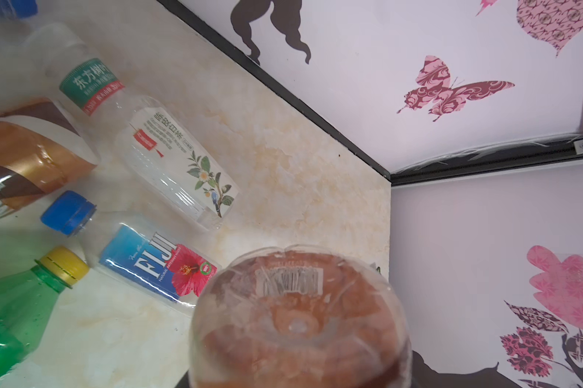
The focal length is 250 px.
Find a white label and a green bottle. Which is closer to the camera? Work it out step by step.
White label: at (179, 155), depth ≈ 24.2 cm
Green bottle: at (20, 300), depth ≈ 17.4 cm
Depths: 17.4 < 24.2
Answer: green bottle
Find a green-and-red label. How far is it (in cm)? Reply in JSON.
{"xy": [88, 85], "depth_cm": 20.3}
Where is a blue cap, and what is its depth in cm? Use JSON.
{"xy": [71, 210], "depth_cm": 19.6}
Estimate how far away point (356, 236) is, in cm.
57.5
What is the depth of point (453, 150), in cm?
65.7
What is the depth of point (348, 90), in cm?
48.1
